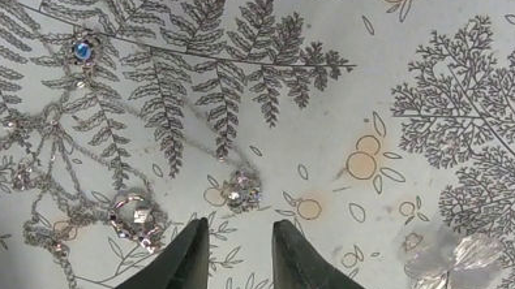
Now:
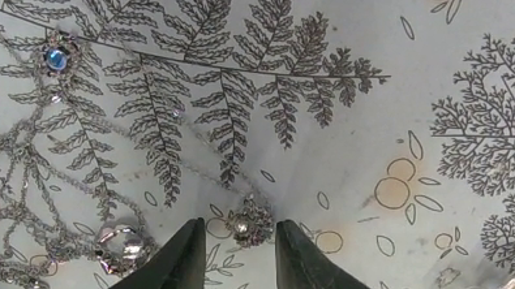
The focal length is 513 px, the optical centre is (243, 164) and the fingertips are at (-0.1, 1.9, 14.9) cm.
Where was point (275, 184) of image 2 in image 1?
[262, 158]
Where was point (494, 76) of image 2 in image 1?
[442, 65]
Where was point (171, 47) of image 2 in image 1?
[176, 41]
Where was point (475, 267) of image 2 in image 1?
[435, 232]
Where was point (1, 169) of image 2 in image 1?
[33, 145]
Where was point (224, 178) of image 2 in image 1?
[219, 153]
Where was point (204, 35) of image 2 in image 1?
[202, 32]
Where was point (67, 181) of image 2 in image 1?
[87, 155]
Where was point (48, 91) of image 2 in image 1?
[74, 78]
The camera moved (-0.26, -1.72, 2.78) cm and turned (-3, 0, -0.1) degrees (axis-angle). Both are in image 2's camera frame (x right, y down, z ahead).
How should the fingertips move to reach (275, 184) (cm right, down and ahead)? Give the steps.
Same point in image 1: (262, 158)
Lens distortion: small
Corrected for the turn = (262, 158) rotated by (3, 0, 0.1) degrees = (262, 131)
Parallax in y = 131 - 184 = -53 px
Pixels from centre = 131 - 164 = -33 px
Depth = (focal length * move down - pixels from centre * move ahead) / parallax = (513 * (-1.72) - (-33) * 2.78) / (-53) = (-882.36 - (-91.74)) / (-53) = -790.62 / (-53) = 14.9 cm
Right of the camera = (x - centre x) * depth / focal length = (275 - 243) * 14.9 / 513 = 0.9 cm
Down from the camera = (y - centre y) * depth / focal length = (184 - 164) * 14.9 / 513 = 0.6 cm
From the fingertips = (right, down, depth) - fingertips = (0.9, 0.6, 14.9) - (-0.1, 1.9, 14.9) = (1.0, -1.3, 0.0) cm
Between the fingers? maybe
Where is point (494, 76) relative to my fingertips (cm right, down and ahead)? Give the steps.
Same point in image 1: (442, 65)
Lens distortion: small
Corrected for the turn = (442, 65) rotated by (3, 0, 0.1) degrees = (445, 37)
Parallax in x = 445 - 494 = -49 px
Pixels from centre = 445 - 243 = 202 px
Depth = (focal length * move right - pixels from centre * move ahead) / parallax = (513 * (-0.26) - 202 * 2.78) / (-49) = (-133.38 - 561.56) / (-49) = -694.94 / (-49) = 14.2 cm
Right of the camera = (x - centre x) * depth / focal length = (494 - 243) * 14.2 / 513 = 6.9 cm
Down from the camera = (y - centre y) * depth / focal length = (76 - 164) * 14.2 / 513 = -2.4 cm
From the fingertips = (right, down, depth) - fingertips = (6.9, -2.4, 14.2) - (-0.1, 1.9, 14.9) = (7.0, -4.3, -0.7) cm
Between the fingers? no
